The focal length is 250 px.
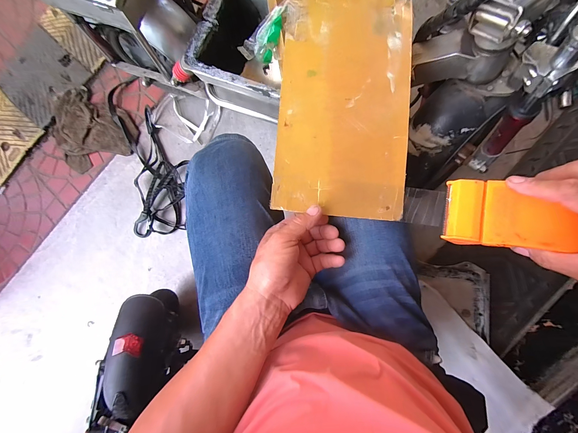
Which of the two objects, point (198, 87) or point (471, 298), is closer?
point (198, 87)

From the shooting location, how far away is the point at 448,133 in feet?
1.41

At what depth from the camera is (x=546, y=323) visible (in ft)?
2.04

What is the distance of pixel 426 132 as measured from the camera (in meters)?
0.45

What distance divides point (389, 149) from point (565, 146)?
0.71 m

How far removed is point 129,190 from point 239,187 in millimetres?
622

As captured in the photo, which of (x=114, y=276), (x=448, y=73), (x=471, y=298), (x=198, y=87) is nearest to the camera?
(x=448, y=73)

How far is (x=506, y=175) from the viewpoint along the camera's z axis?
2.315 ft

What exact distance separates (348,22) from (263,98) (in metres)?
0.19

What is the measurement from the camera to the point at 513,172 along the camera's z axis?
70.6 centimetres

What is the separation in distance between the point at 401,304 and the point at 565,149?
731mm

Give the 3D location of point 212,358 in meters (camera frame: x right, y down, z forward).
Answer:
(-0.084, 0.155, 0.269)

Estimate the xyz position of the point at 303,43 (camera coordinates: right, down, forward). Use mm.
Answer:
(20, -242, 346)

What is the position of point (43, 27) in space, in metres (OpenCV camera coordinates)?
(-0.833, -0.643, 0.836)

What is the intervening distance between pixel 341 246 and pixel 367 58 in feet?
0.86

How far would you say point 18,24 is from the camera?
2.879 ft

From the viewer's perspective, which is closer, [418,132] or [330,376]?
[330,376]

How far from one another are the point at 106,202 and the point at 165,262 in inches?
10.51

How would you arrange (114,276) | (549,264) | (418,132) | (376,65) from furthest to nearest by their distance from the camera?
(114,276) → (418,132) → (376,65) → (549,264)

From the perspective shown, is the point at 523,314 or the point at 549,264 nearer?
the point at 549,264

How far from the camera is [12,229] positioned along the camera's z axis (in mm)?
816

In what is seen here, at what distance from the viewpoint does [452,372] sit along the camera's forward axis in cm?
62.6

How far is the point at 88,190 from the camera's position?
0.79m
